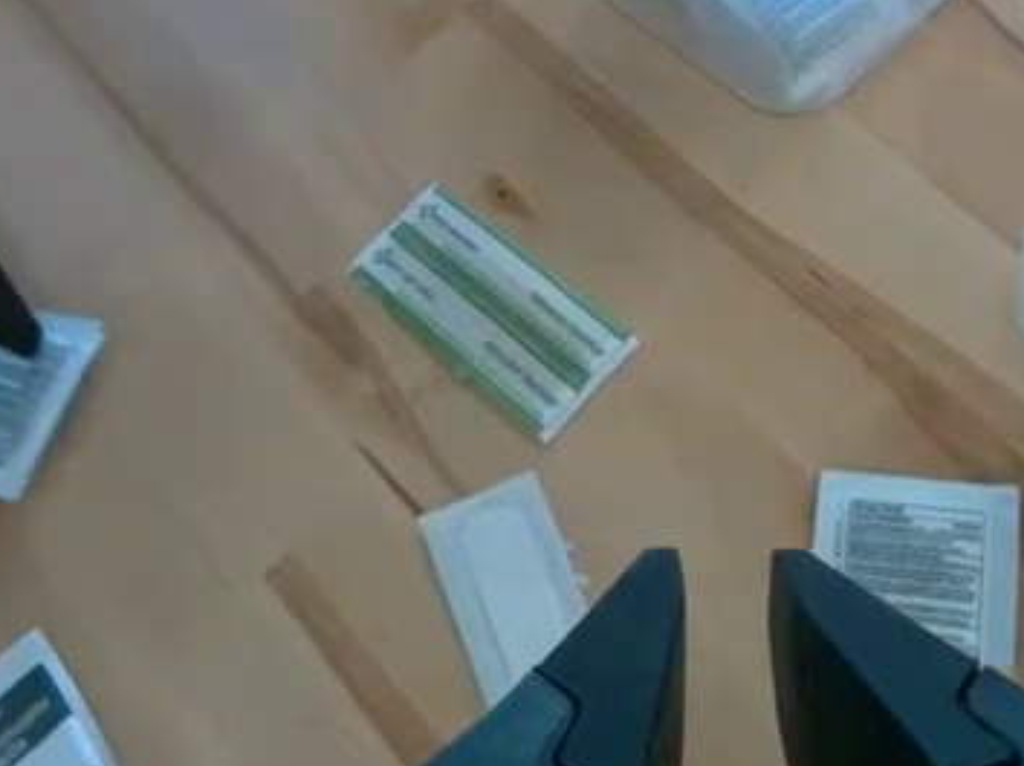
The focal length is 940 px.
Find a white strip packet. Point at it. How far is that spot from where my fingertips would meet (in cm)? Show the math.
Where the fingertips would meet: at (744, 599), depth ≈ 10.9 cm
White strip packet: at (496, 541), depth ≈ 26.0 cm
Forward = object depth − fingertip depth = 26.0 − 10.9 = 15.1 cm
Right of the fingertips ≈ -5.4 cm
Down from the fingertips ≈ 1.0 cm
Distance = √(forward² + right² + down²) = √(15.1² + (-5.4)² + 1.0²) = 16.1 cm
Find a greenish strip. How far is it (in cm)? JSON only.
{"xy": [449, 270], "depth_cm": 28.4}
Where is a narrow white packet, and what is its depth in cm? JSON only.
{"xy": [13, 738], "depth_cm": 26.1}
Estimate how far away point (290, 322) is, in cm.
29.0
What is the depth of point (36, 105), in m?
0.33
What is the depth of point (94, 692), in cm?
26.3
